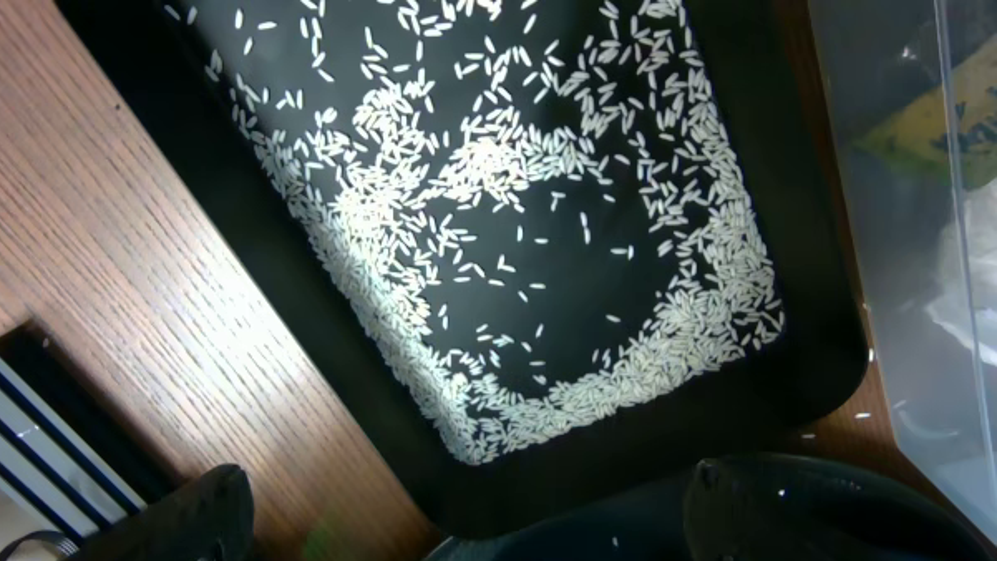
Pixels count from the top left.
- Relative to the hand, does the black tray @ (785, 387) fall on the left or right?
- right
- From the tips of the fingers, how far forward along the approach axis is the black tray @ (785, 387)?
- 11.6 centimetres
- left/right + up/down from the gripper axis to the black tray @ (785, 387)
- right: 13.2 centimetres / down: 6.0 centimetres
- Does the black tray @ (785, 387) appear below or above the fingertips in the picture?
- above
